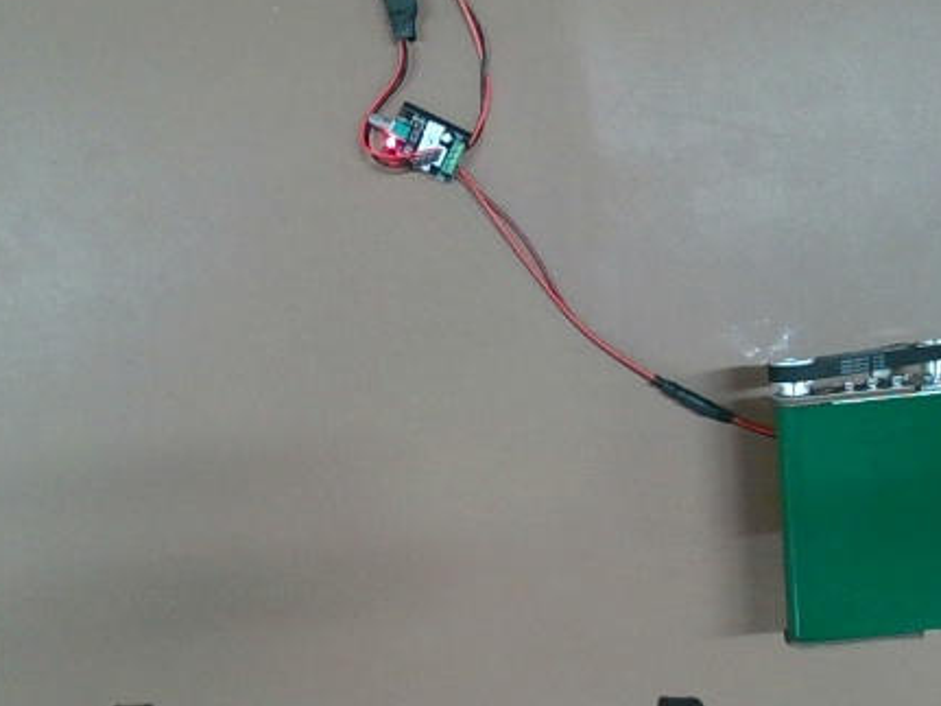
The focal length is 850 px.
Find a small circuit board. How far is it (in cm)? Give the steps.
Pixel: (431, 138)
Opposite edges: (392, 125), (462, 160)
Apparent size = sqrt((462 - 392)^2 + (160 - 125)^2) = 78 px
Physical size: about 5.0 cm
Distance from the camera = focal length * physical size / apparent size = 850 * 5.0 / 78 = 54.5 cm
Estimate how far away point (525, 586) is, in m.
0.59
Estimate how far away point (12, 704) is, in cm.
61.3
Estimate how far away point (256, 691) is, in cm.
60.7
